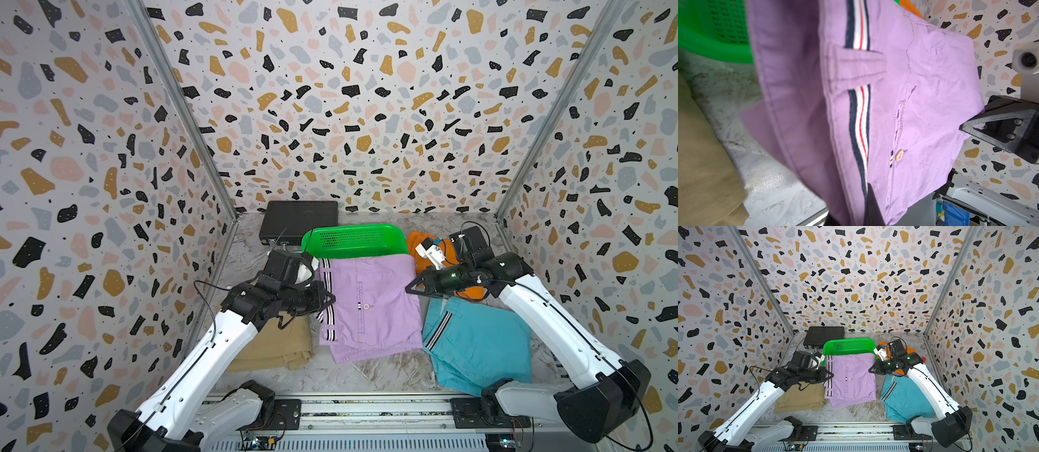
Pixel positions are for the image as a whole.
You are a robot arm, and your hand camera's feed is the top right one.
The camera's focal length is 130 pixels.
depth from camera for the lilac cloth at (922, 96)
Give it in mm.
Answer: Roughly 177 mm.
what depth is the surface at (917, 64) at
Give it in mm.
Answer: About 164 mm from the camera.
Along the viewing direction, how far away is the surface at (952, 63)? Give it in mm.
Answer: 190 mm.
Depth of the surface at (1004, 39) from the viewer? Give it in mm.
Answer: That's 522 mm.
Which has the larger distance to the camera, the surface at (714, 111) or the surface at (971, 198)?
Answer: the surface at (971, 198)
